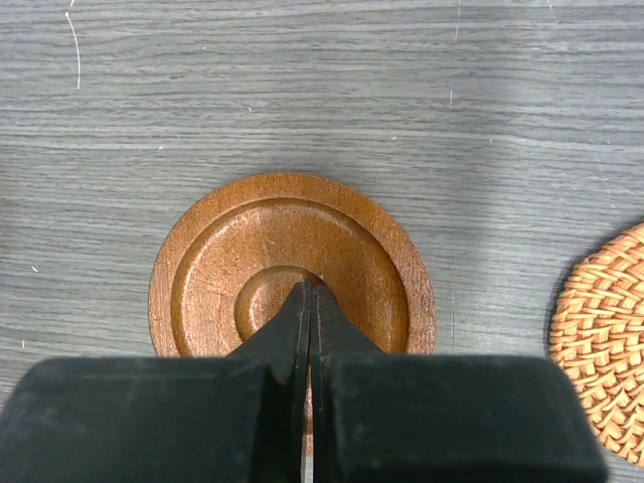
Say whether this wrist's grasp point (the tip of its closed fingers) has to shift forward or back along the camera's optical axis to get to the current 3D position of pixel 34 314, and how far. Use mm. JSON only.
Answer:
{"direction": "forward", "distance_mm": 25}

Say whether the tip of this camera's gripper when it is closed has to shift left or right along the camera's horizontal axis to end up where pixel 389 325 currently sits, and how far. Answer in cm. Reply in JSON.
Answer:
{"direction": "right", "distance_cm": 3.0}

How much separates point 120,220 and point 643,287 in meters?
0.197

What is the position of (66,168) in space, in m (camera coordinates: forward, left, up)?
(0.163, 0.104, 0.032)

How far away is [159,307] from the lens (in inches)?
5.96

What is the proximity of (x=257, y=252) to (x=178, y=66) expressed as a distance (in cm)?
7.8

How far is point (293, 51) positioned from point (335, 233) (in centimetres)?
6.9

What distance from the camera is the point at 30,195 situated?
0.547ft

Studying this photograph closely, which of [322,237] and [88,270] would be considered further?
[88,270]

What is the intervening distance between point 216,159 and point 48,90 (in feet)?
0.252

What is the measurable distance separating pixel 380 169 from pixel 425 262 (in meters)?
0.038

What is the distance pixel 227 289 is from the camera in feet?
0.496

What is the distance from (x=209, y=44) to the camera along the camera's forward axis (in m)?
0.148

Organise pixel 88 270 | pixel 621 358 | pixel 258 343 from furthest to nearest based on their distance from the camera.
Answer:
pixel 88 270 > pixel 621 358 > pixel 258 343

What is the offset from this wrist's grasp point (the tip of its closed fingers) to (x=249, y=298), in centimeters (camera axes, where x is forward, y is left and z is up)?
(0.3, 2.4, -0.2)

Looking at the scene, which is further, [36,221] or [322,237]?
[36,221]

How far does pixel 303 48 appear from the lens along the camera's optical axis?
0.473 feet

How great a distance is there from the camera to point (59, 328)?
0.173 m

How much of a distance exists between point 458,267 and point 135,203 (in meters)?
0.130

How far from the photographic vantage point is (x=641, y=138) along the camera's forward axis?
0.133 metres

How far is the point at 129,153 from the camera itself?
158mm

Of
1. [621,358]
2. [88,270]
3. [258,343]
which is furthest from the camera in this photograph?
[88,270]

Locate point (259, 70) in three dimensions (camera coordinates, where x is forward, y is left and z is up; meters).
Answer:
(0.147, 0.022, 0.066)

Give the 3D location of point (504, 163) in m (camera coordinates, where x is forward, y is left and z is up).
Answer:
(0.140, -0.067, 0.029)

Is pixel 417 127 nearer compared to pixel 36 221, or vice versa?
pixel 417 127

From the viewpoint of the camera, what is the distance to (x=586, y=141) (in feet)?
0.444

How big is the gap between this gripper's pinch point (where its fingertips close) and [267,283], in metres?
0.017
